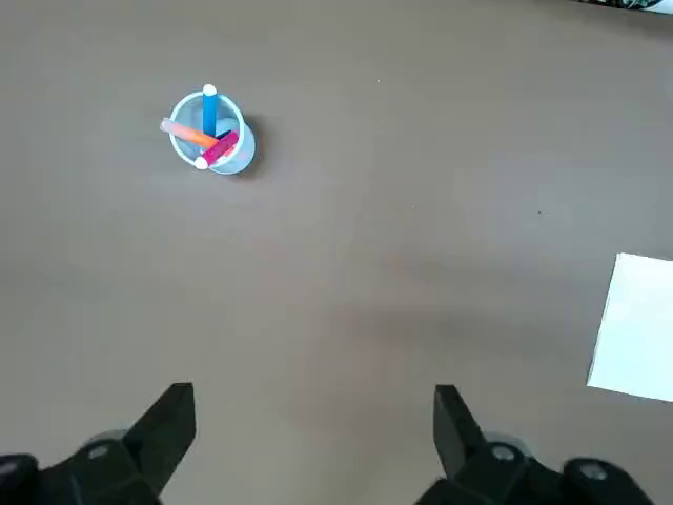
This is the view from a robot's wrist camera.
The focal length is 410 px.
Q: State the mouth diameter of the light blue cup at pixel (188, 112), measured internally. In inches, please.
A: 3
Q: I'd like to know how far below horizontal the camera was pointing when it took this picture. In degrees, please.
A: 84
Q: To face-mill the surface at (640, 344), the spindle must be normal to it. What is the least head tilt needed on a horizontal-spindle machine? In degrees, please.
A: 90
